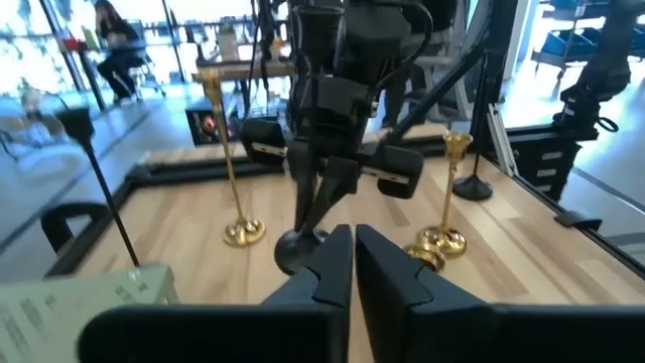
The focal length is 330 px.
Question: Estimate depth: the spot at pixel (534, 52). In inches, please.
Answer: 146.0 inches

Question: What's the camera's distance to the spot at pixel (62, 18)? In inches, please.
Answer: 138.1 inches

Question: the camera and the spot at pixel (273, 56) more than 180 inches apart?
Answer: no

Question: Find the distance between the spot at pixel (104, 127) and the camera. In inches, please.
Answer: 141.7 inches

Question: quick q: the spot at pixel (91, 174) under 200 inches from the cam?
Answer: yes

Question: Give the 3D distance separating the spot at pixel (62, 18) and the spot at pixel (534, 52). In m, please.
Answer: 5.264 meters

